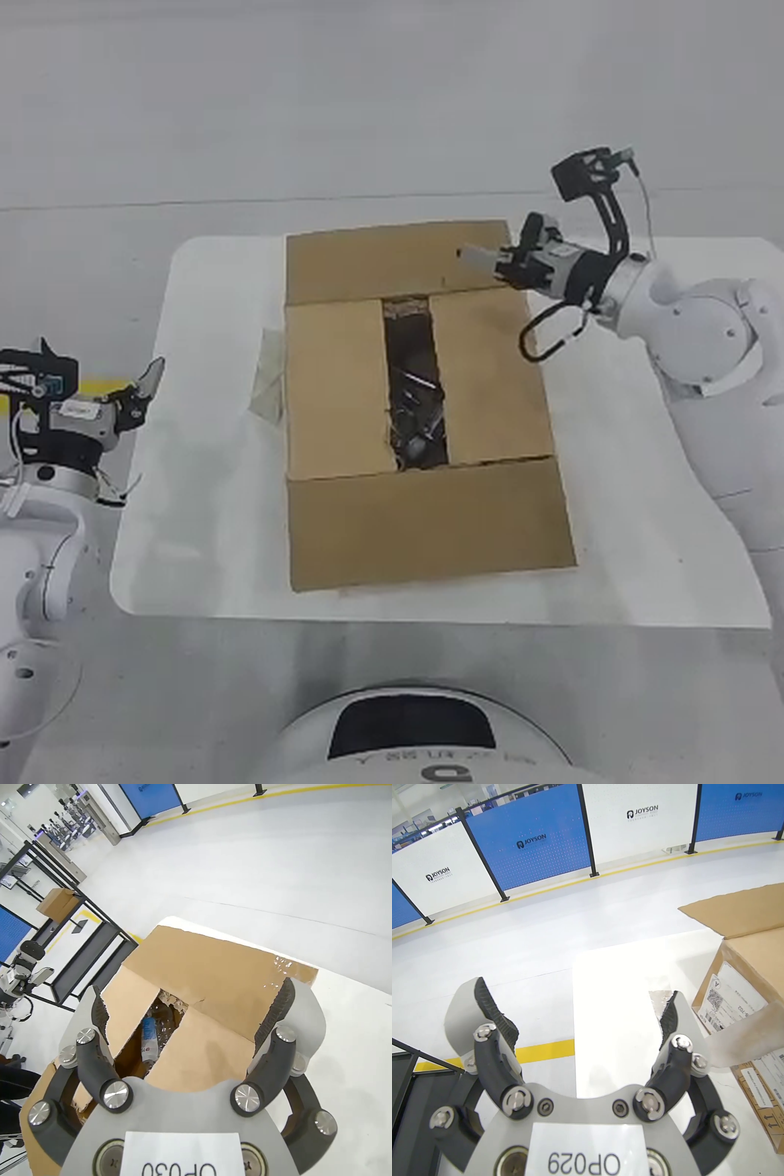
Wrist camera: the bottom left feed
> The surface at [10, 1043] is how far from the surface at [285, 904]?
Approximately 3.24 m.
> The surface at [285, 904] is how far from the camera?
Approximately 1.21 m.
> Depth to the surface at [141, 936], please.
Approximately 1.78 m.
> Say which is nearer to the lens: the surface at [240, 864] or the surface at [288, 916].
The surface at [288, 916].
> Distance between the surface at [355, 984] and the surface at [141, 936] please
Approximately 1.76 m.
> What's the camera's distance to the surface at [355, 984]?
Approximately 0.31 m.
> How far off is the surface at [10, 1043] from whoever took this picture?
Approximately 1.98 m.
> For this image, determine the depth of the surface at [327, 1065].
Approximately 0.28 m.
